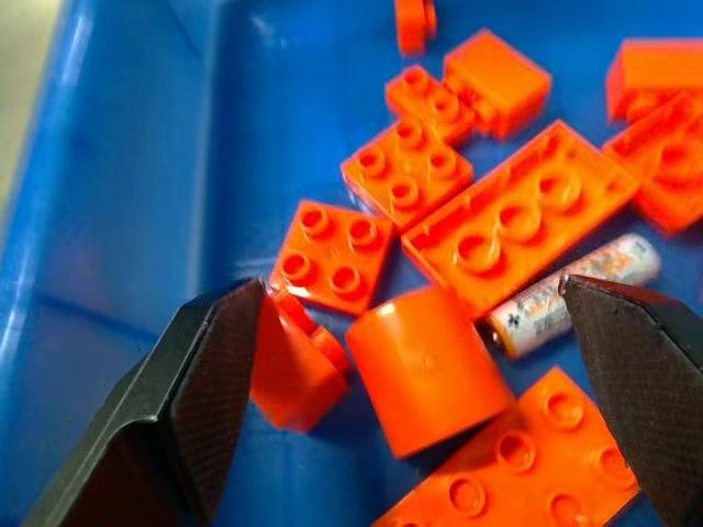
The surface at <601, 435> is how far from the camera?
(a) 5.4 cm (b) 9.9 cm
(b)
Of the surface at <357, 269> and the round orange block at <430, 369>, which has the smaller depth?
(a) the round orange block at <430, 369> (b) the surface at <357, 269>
(a)
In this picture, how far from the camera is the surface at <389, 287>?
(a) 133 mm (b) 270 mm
(a)
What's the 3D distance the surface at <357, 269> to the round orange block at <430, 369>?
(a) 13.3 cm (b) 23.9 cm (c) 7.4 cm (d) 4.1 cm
(d)
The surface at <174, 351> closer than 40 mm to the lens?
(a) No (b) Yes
(a)
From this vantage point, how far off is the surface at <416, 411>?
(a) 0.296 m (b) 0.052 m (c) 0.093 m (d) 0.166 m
(c)
